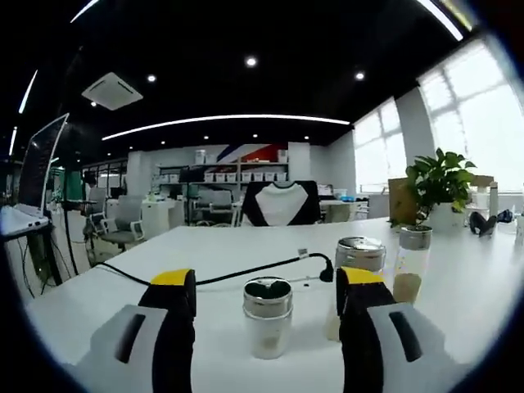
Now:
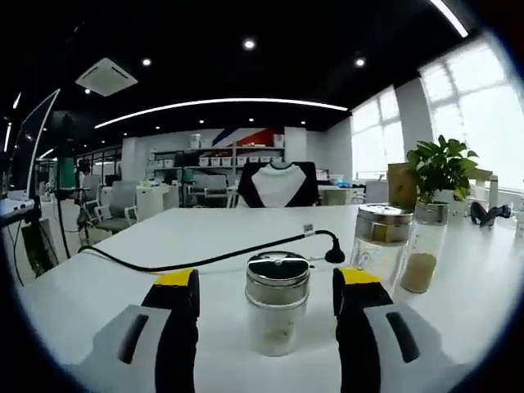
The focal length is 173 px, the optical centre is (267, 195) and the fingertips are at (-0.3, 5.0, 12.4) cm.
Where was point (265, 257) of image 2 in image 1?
[258, 281]
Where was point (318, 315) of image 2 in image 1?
[306, 326]
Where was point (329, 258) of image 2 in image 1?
[323, 277]
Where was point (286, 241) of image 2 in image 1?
[283, 263]
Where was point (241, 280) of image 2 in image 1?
[240, 298]
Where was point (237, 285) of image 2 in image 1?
[236, 302]
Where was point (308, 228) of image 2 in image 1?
[302, 252]
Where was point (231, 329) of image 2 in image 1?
[229, 336]
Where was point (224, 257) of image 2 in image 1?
[226, 277]
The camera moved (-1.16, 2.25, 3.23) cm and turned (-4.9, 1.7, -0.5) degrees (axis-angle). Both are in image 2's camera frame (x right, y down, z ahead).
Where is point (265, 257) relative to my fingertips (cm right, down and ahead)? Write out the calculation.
Same point in image 1: (258, 281)
Lens distortion: too large to triangulate
Estimated depth ≈ 12.0 cm
Right of the camera ≈ -0.1 cm
Down from the camera ≈ 4.6 cm
From the fingertips = (right, down, depth) - fingertips = (-0.1, 4.6, 12.0) - (-0.3, 5.0, 12.4) = (0.2, -0.4, -0.4) cm
Between the fingers? yes
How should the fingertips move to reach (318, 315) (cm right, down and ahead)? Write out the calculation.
Same point in image 1: (306, 326)
Lens distortion: significant, but it mostly cancels in the depth
Without the rotation = (306, 326) rotated by (4.9, -1.7, 0.5) degrees = (298, 304)
Parallax in x = 298 - 318 = -20 px
Pixels from centre = 298 - 267 = 31 px
Depth = (focal length · move right - pixels from centre · move ahead) / parallax = (173 · (-1.16) - 31 · 3.23) / (-20) = (-200.68 - 100.13) / (-20) = -300.81 / (-20) = 15.0 cm
Right of the camera ≈ 5.6 cm
Down from the camera ≈ 13.3 cm
From the fingertips = (right, down, depth) - fingertips = (5.6, 13.3, 15.0) - (-0.3, 5.0, 12.4) = (5.9, 8.3, 2.6) cm
Between the fingers? no
